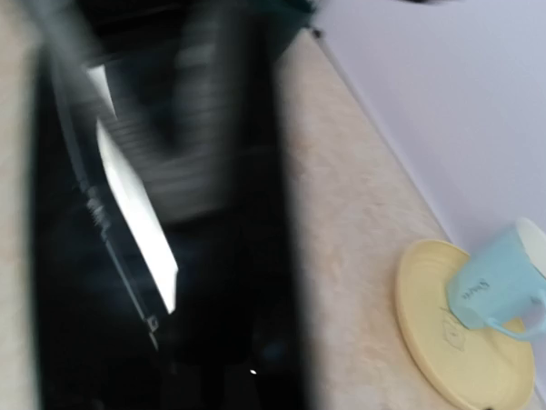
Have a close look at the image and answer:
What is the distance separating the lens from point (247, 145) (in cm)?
11.3

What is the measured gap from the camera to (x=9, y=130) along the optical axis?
0.329 metres

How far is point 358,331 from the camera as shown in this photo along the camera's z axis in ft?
1.284

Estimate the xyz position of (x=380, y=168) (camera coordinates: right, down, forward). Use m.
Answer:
(0.136, -0.046, 0.581)

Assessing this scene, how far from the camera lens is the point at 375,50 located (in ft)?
2.214

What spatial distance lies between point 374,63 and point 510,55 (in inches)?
8.43

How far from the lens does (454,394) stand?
389 millimetres

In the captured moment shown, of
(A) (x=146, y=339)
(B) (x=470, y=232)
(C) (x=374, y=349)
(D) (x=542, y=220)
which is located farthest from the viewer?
(B) (x=470, y=232)

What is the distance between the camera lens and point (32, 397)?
232 millimetres

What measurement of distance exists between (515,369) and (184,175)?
483 mm

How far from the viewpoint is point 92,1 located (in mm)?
106

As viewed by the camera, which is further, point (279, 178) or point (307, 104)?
point (307, 104)

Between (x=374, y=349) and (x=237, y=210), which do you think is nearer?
(x=237, y=210)

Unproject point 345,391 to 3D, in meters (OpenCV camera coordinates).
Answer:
(0.057, 0.145, 0.345)

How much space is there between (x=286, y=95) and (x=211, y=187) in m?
0.488

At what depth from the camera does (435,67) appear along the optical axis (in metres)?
0.599

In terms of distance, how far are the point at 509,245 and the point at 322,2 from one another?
543 millimetres

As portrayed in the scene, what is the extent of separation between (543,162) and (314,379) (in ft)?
1.210

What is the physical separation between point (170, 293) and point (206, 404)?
27 millimetres

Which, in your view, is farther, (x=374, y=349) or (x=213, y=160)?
(x=374, y=349)

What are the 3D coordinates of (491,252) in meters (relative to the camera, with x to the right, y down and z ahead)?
(0.213, 0.046, 0.428)

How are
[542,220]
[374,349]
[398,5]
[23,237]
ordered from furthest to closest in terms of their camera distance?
[398,5] → [542,220] → [374,349] → [23,237]

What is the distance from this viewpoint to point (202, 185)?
0.348ft
